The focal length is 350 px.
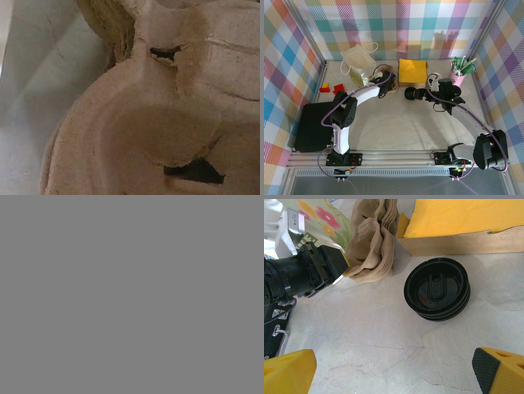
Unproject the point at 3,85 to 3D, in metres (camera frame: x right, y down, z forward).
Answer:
(-0.057, -0.006, 0.155)

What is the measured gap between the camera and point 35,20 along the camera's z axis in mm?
170

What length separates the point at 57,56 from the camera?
16.9 cm

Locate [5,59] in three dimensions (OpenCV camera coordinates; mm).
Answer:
(-57, -18, 160)

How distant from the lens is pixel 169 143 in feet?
0.417

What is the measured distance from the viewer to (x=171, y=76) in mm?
111

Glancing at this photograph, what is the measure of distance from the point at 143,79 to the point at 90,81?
0.225 ft

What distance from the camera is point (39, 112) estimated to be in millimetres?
158

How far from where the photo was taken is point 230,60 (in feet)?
0.362

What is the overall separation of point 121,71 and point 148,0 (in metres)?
0.025

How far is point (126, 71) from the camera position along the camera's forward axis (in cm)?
10.5

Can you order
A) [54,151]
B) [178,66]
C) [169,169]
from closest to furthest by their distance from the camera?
[54,151]
[178,66]
[169,169]

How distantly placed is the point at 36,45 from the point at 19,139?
4.7 cm

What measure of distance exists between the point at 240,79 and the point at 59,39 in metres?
0.093

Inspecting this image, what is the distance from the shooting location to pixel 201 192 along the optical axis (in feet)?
0.443

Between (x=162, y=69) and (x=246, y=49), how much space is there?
0.024 meters

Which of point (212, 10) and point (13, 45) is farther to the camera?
point (13, 45)

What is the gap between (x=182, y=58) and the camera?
11.1cm

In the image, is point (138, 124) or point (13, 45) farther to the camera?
point (13, 45)

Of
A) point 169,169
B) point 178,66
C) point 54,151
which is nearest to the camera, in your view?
point 54,151

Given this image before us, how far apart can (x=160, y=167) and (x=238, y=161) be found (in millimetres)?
27

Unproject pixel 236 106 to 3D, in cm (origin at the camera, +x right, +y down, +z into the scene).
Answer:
(3.1, 0.3, 11.2)

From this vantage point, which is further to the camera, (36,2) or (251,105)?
(36,2)
